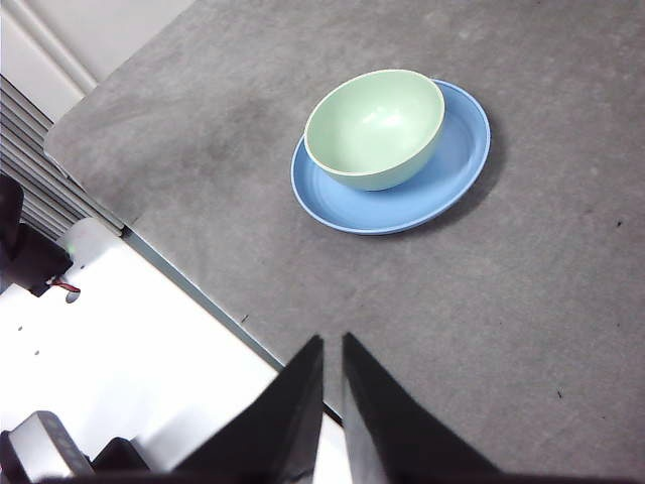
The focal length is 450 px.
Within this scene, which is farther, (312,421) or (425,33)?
(425,33)

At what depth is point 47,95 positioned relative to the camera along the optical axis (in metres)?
1.244

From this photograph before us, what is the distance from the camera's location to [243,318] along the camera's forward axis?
42.6 centimetres

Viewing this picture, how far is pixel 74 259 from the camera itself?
53.8 cm

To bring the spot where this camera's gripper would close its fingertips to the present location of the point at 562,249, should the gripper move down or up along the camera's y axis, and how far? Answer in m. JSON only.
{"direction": "up", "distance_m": 0.023}

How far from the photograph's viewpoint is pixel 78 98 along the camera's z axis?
4.236 feet

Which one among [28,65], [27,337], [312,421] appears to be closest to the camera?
[312,421]

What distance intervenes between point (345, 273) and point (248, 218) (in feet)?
0.455

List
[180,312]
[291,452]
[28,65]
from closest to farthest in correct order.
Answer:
[291,452] < [180,312] < [28,65]

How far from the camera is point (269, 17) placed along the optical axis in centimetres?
69.1

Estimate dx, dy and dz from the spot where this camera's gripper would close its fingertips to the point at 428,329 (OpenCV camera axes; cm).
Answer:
(7.8, 4.1, 24.1)

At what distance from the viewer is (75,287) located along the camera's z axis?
508mm

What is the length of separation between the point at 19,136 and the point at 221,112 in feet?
2.983

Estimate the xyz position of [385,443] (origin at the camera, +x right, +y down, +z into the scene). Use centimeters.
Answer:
(0.9, 3.3, 7.3)

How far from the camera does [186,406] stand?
1.301 ft

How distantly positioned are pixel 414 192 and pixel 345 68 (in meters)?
0.231

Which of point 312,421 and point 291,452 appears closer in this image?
point 291,452

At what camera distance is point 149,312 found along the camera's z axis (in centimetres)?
46.6

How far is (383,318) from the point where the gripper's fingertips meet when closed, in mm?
265

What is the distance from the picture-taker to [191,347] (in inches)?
16.85

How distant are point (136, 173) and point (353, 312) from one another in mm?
367

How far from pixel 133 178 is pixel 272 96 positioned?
0.685 ft

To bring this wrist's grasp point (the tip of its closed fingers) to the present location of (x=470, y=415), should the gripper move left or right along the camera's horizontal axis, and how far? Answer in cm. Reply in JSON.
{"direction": "right", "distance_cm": 9.8}

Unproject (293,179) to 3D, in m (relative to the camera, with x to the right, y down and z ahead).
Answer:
(-0.037, -0.062, 0.461)

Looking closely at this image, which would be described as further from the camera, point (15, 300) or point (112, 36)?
point (112, 36)

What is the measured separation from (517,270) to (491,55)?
0.877ft

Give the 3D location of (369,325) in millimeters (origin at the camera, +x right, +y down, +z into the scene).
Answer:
(33, 71, 383)
